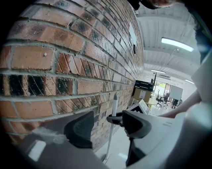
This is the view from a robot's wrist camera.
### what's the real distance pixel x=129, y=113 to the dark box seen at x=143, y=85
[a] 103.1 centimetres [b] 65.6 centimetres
[a] 103.1 centimetres

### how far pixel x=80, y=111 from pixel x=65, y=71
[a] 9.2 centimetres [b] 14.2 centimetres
[b] 14.2 centimetres

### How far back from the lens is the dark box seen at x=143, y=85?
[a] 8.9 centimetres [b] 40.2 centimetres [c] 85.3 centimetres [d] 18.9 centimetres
[c] 85.3 centimetres

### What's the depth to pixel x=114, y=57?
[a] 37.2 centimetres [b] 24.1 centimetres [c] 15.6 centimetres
[b] 24.1 centimetres

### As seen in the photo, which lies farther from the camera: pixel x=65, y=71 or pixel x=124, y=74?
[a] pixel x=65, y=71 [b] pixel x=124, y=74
[b] pixel x=124, y=74

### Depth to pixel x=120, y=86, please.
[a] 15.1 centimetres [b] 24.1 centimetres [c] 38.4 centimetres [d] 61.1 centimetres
[c] 38.4 centimetres

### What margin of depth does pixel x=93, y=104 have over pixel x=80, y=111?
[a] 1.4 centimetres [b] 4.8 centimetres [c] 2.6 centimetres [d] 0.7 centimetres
[b] 4.8 centimetres

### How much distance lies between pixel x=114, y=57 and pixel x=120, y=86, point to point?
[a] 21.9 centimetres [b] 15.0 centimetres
[a] 21.9 centimetres

